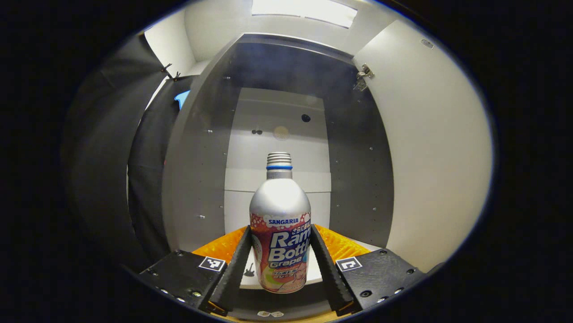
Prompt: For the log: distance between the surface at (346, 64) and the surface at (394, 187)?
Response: About 383 mm apart.

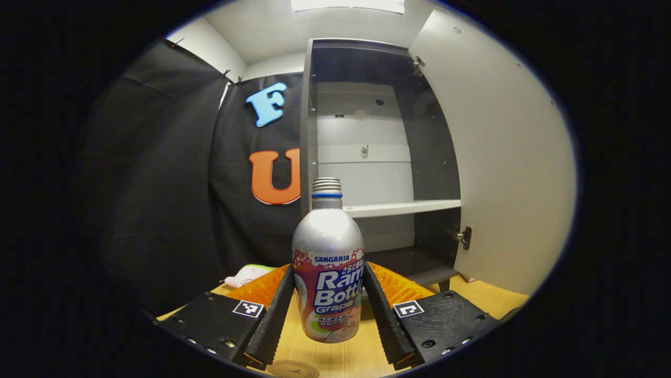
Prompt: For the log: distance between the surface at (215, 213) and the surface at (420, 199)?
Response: About 890 mm apart.

